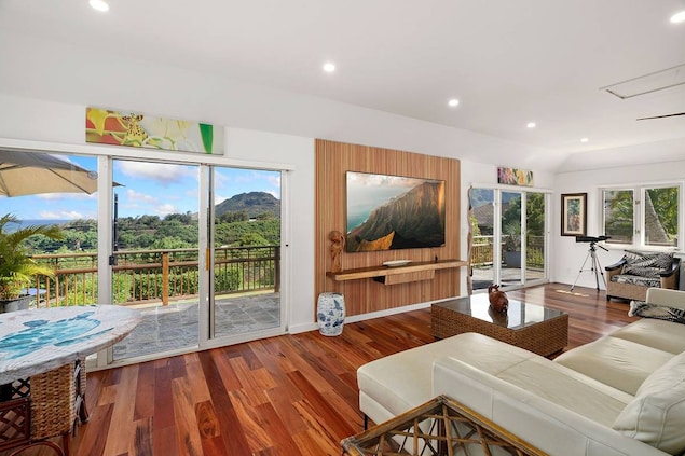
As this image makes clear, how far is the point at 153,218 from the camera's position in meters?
3.61

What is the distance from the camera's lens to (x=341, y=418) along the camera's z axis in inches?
86.1

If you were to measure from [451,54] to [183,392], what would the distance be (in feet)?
11.6

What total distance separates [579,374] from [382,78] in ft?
9.15

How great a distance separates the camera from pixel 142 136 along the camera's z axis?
3072mm

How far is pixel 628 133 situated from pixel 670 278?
2345 millimetres

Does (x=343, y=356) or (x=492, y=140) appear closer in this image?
(x=343, y=356)

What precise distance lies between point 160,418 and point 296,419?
958 mm

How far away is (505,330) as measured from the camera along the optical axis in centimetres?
288

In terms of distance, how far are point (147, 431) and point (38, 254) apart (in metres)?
2.14

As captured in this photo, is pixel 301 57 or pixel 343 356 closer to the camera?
pixel 301 57

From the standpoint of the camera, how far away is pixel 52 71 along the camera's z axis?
2.55 meters

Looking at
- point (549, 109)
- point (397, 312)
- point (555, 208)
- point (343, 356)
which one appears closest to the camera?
point (343, 356)

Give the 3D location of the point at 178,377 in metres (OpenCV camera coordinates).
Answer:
(-1.46, 1.34, 2.78)

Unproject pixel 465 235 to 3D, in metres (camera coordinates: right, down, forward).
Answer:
(2.20, 0.13, 5.56)

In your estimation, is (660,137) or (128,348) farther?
(660,137)

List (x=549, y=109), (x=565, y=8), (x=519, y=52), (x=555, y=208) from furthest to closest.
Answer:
(x=555, y=208) → (x=549, y=109) → (x=519, y=52) → (x=565, y=8)

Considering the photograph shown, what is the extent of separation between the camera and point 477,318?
123 inches

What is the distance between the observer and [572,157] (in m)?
6.40

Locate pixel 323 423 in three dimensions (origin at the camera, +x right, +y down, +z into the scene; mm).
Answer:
(-134, 1347, 2146)

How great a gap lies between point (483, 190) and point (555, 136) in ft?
4.52

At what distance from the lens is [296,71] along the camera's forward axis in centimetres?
286

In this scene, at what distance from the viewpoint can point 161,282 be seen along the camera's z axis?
4.59 metres
